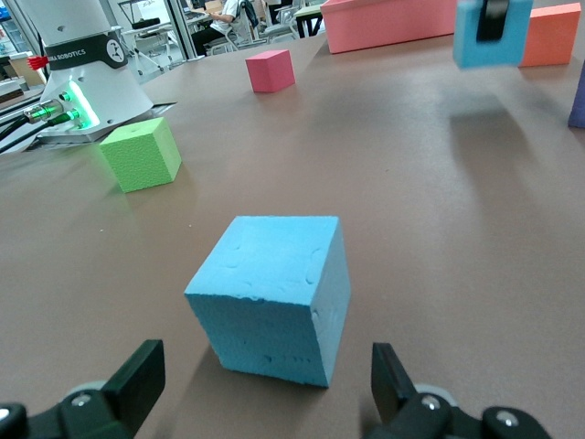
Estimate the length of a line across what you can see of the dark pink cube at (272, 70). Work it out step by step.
Physical span ≈ 8.3 cm
Edges: (249, 76), (292, 66)
Span in pixels = √((292 - 249)² + (76 - 66)²) = 44 px
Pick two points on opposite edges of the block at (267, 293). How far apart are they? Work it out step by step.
Physical span ≈ 8.3 cm
Edges: (252, 374), (282, 216)
Span in pixels = √((282 - 252)² + (374 - 216)²) = 161 px
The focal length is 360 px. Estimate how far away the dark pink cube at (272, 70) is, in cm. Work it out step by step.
Distance = focal length · physical span / span in pixels = 360 · 8.3 / 44 = 67.9 cm
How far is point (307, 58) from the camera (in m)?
0.867
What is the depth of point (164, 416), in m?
0.176
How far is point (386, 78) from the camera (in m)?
0.593
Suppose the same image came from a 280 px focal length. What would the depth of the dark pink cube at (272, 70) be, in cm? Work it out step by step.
Distance = focal length · physical span / span in pixels = 280 · 8.3 / 44 = 52.8 cm
